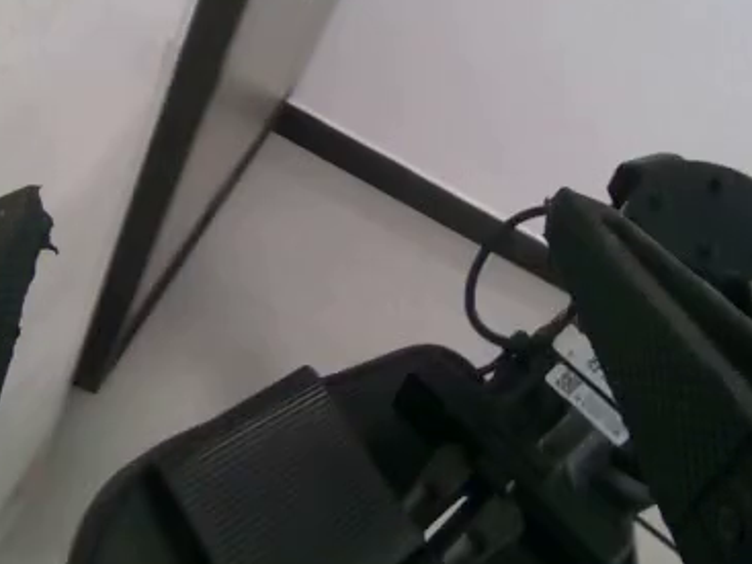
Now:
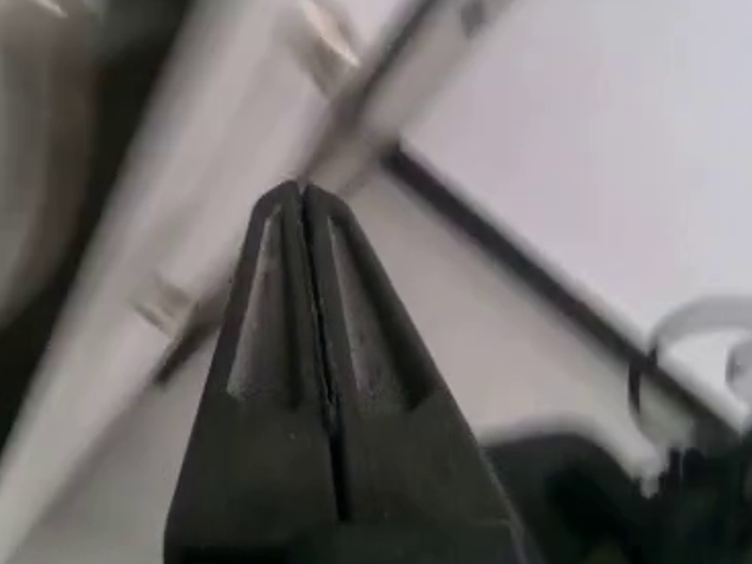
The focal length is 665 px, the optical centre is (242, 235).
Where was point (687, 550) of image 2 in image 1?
[504, 457]
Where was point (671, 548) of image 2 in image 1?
[491, 458]
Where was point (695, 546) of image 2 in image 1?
[510, 451]
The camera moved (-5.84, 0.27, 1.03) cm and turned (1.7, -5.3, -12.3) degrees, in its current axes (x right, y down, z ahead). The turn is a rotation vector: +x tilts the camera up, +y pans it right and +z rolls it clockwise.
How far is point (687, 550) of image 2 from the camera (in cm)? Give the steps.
Same point in image 1: (504, 457)
Lens distortion: too large to triangulate
Depth ≈ 24.2 cm
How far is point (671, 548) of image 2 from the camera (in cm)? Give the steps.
Same point in image 1: (491, 458)
Lens distortion: too large to triangulate
Depth ≈ 24.4 cm
